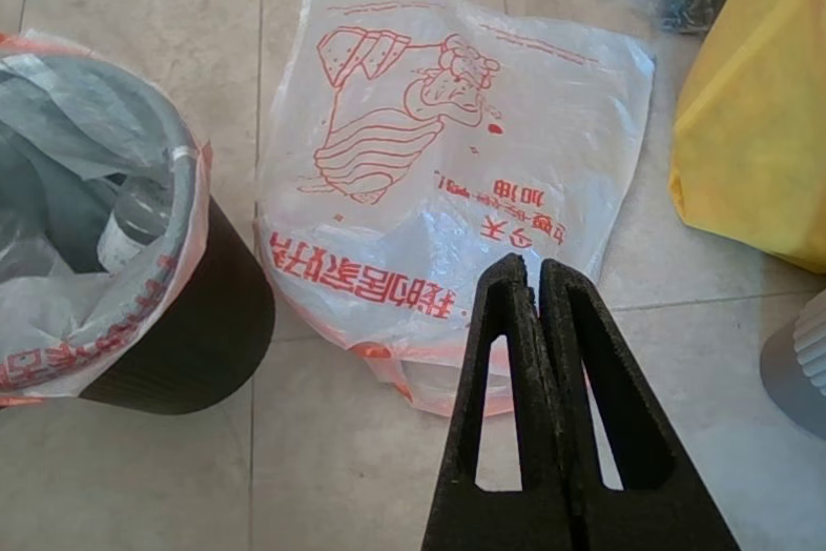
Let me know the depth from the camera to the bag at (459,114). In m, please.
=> 0.638 metres, roughly.
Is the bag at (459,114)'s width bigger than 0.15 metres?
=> yes
